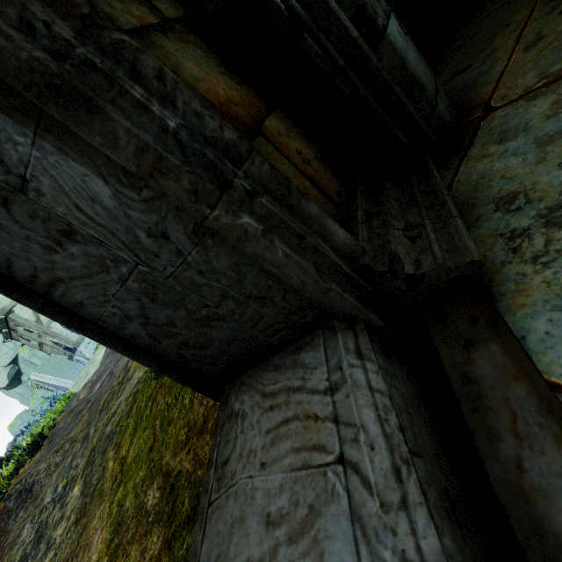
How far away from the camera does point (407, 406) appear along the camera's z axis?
625 mm

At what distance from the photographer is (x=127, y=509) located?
2.12m

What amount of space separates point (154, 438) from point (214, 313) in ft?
7.08

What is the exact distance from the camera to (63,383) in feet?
86.4

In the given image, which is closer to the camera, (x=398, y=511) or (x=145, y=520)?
(x=398, y=511)

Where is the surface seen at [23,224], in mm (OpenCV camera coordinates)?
(-638, -140, 696)

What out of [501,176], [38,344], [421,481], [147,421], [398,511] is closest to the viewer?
[398,511]

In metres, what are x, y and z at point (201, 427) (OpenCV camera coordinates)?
(-0.56, 1.04, 1.99)

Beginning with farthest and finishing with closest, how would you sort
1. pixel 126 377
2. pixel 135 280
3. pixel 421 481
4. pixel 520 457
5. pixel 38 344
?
pixel 38 344 > pixel 126 377 > pixel 135 280 > pixel 520 457 > pixel 421 481

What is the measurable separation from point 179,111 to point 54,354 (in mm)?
37350

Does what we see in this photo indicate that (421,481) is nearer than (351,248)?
Yes

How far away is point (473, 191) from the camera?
1.04 m

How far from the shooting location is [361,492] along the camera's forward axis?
0.48m

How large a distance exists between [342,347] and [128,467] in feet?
8.85

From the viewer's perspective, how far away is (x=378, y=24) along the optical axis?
104 cm

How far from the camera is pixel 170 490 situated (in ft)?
6.21

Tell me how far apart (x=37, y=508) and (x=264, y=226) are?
6153 millimetres

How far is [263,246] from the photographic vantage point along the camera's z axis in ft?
2.11

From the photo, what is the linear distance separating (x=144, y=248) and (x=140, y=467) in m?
2.40

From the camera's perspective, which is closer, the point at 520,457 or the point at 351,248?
the point at 520,457

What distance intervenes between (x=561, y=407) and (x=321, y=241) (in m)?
0.60

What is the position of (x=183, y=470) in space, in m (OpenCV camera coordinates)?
(-0.66, 1.28, 1.91)

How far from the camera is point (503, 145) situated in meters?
1.05
